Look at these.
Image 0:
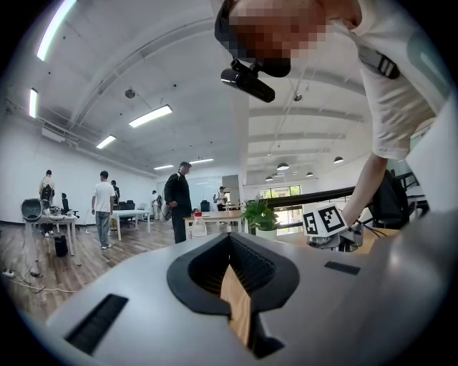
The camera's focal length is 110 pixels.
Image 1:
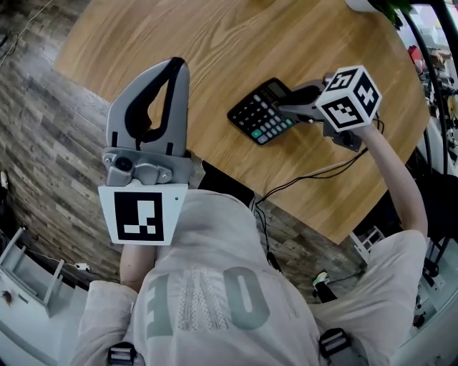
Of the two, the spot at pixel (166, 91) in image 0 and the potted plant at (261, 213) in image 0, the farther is the spot at pixel (166, 91) in image 0.
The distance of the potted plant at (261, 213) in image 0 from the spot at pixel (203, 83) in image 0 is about 2.99 metres.
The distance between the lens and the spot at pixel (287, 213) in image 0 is 7.49 metres.
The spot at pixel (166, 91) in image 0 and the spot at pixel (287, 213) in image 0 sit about 9.43 metres from each other.
